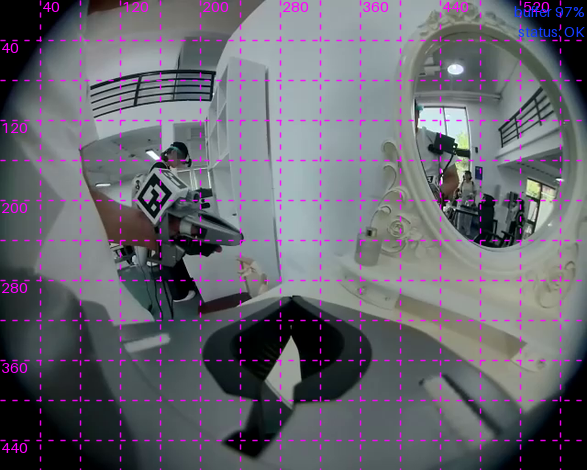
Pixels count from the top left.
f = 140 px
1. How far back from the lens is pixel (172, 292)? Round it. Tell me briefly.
Somewhere near 1.11 meters.
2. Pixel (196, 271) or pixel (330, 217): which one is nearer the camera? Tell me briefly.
That's pixel (330, 217).
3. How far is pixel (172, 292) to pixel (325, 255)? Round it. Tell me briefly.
That's roughly 1.57 meters.
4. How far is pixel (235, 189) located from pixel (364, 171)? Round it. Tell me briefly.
0.71 meters or so.
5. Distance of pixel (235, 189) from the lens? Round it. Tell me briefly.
Depth: 0.80 meters.
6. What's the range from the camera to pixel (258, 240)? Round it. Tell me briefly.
It's about 0.98 meters away.
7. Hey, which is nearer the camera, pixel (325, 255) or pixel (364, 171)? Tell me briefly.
I'd say pixel (364, 171).
